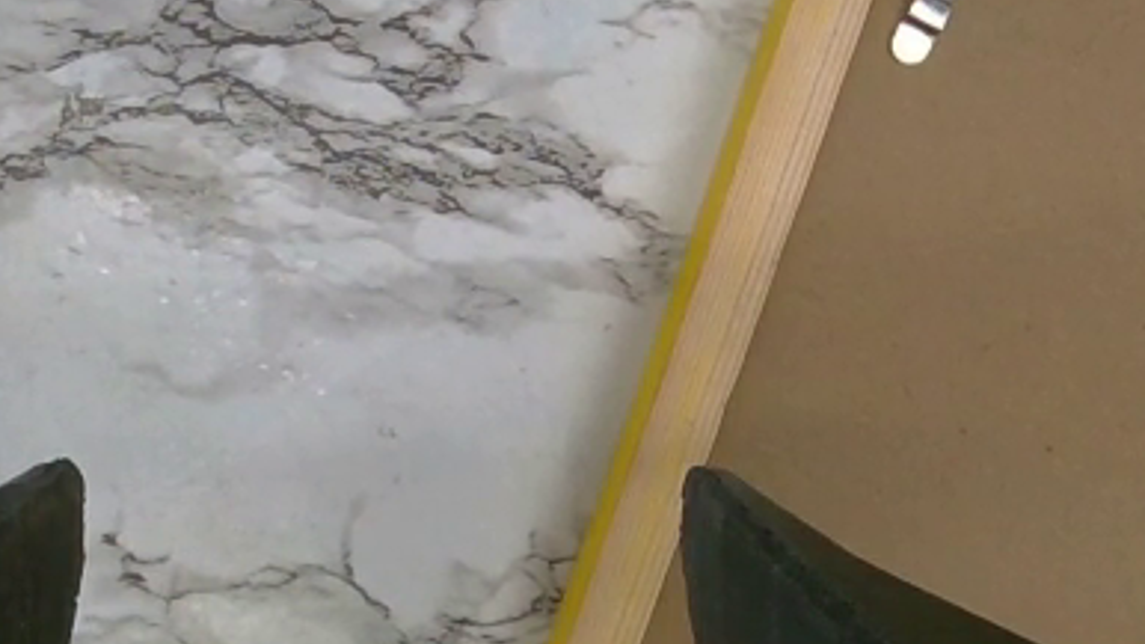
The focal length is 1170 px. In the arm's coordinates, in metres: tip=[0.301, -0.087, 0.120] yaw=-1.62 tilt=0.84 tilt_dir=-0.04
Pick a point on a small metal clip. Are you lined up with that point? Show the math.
Small metal clip: at (915, 34)
Where the gripper would land if lowered straight down: (408, 414)
Gap right in the image: about 0.105 m
Gap up in the image: about 0.080 m
Image right, in the arm's axes = (cos(yaw), sin(yaw)) = (cos(-1.62), sin(-1.62)) = (-0.049, -0.999)
Image up, in the arm's axes = (-sin(yaw), cos(yaw)) = (0.999, -0.049)
Move = gap right * image right + gap up * image up = 0.105 * (-0.049, -0.999) + 0.080 * (0.999, -0.049) = (0.075, -0.109) m
Target = tip + move = (0.301, -0.087) + (0.075, -0.109) = (0.376, -0.196) m
Distance to move = sqrt(0.075^2 + (-0.109)^2) = 0.132 m
Lined up (within 0.02 m)? 0.132 >= 0.02, so no
